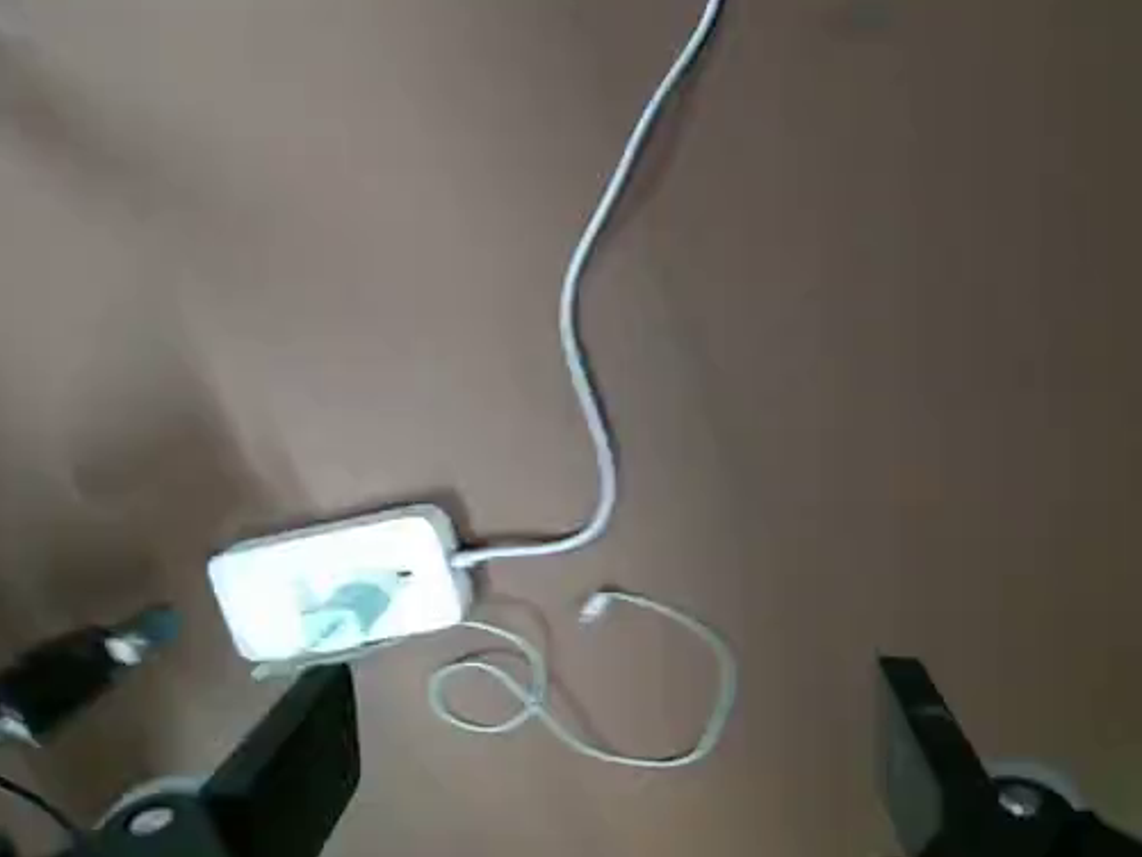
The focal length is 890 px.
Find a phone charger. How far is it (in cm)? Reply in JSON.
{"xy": [359, 582], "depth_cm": 63.7}
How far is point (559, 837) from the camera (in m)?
0.70
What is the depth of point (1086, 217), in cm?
56.0
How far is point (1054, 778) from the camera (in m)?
0.65
